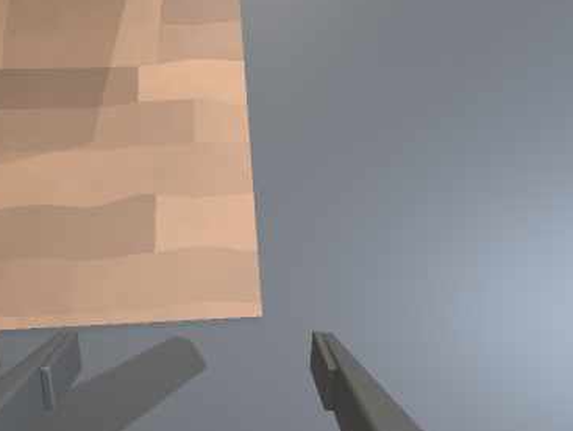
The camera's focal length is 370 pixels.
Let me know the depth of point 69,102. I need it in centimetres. ~16.4 centimetres
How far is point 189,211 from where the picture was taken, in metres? ~0.156 metres
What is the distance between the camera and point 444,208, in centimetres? ~17.5 centimetres
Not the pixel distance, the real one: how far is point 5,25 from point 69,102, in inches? ~2.3 inches
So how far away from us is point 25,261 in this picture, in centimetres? ~13.8 centimetres
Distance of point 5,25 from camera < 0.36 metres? yes
